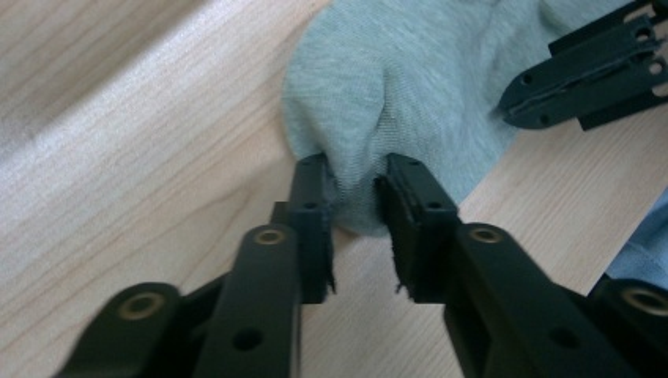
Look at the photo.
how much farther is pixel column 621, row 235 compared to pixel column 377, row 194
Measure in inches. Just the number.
2.0

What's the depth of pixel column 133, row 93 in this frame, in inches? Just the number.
3.7

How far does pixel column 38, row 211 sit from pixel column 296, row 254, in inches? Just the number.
2.9

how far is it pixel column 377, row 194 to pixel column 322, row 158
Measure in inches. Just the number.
0.7

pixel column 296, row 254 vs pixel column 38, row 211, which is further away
pixel column 38, row 211

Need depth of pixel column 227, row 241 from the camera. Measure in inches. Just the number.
4.0

